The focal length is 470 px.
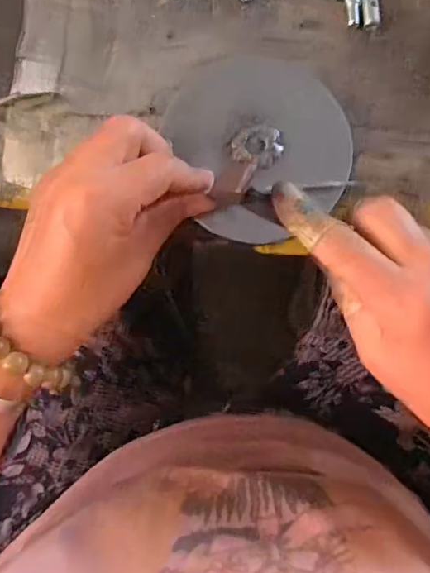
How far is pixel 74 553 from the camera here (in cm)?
27.8

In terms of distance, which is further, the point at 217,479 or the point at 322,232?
the point at 217,479

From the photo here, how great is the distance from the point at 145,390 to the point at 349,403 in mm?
193

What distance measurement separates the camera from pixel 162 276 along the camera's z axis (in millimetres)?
448

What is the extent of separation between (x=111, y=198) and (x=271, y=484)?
205 millimetres

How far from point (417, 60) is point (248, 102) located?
0.429 feet

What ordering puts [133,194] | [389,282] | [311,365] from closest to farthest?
[389,282]
[133,194]
[311,365]

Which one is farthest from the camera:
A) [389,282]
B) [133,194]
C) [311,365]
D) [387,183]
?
[311,365]

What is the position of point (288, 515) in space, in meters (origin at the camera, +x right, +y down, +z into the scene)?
(0.044, 0.133, 0.290)

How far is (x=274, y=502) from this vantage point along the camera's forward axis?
299 millimetres

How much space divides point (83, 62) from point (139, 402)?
11.58 inches

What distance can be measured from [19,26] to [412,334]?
0.325 meters

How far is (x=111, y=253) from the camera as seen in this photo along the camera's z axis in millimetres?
248

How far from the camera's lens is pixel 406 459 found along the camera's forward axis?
0.438m

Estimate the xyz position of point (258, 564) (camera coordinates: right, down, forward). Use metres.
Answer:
(0.024, 0.146, 0.267)

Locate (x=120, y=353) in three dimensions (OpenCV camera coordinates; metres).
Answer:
(-0.084, 0.058, 0.437)

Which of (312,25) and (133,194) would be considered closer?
(133,194)

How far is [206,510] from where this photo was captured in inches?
11.75

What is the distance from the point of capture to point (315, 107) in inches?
12.05

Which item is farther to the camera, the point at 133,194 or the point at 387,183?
the point at 387,183

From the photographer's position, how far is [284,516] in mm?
289

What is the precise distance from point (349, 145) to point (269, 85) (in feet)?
0.223

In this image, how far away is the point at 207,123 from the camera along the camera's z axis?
303mm
